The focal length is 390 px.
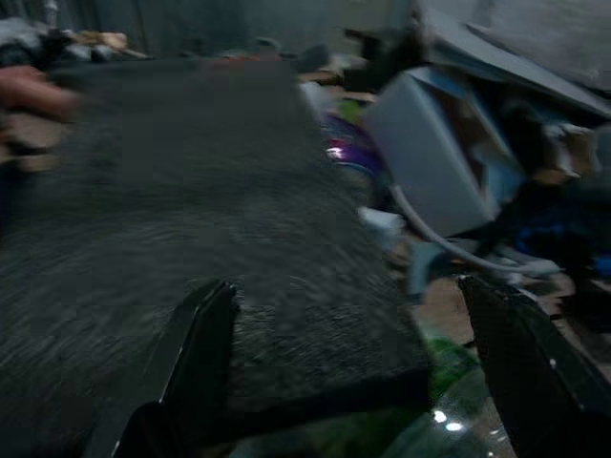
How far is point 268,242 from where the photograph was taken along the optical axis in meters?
0.147

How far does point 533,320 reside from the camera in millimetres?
77

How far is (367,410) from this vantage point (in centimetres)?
10.6

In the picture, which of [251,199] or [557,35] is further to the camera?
[557,35]

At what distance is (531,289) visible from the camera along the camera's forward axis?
9.27 inches

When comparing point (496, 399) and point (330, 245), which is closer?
point (496, 399)

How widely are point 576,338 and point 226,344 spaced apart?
201 mm

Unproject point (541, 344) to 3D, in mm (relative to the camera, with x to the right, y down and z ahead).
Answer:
(43, 22, 72)

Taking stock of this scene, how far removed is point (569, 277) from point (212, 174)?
0.741ft

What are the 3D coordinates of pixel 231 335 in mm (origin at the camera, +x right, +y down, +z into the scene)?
(-20, 28, 100)

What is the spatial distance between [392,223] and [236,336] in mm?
138

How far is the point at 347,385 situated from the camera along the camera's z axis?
0.100 metres

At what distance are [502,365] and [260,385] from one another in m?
0.058

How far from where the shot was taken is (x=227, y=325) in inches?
3.75

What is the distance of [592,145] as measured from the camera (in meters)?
0.243

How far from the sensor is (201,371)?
0.264 feet

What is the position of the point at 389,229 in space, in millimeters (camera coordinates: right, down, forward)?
(46, 1, 223)

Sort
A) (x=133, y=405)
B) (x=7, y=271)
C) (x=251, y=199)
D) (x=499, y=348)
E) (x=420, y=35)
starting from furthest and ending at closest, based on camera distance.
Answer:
1. (x=420, y=35)
2. (x=251, y=199)
3. (x=7, y=271)
4. (x=499, y=348)
5. (x=133, y=405)

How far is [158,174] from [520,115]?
228 millimetres

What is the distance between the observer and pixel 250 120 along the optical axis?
23.7 centimetres

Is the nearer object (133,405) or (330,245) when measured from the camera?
(133,405)

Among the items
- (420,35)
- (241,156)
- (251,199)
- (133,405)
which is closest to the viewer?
(133,405)
